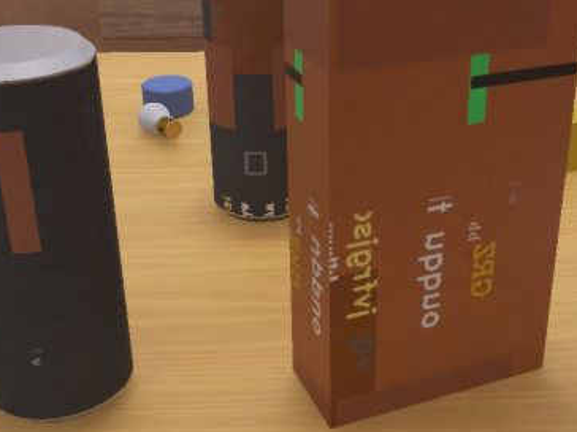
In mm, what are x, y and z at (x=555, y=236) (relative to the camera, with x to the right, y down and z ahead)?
(98, 8, 323)

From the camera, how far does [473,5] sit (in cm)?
27.0

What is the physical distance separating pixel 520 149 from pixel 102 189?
0.142 meters

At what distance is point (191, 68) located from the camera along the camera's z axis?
707 mm

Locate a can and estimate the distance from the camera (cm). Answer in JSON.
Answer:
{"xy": [246, 79], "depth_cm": 43.2}

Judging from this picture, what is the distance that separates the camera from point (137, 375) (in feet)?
1.170

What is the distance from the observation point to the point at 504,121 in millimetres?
293

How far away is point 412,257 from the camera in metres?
0.303

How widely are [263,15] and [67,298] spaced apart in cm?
17.4

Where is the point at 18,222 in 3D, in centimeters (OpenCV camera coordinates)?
(-8.5, 0.2, 29.2)

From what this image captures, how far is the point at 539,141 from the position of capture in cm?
30.2

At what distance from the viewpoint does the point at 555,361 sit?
0.355 metres

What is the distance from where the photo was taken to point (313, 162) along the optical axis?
29.0 cm
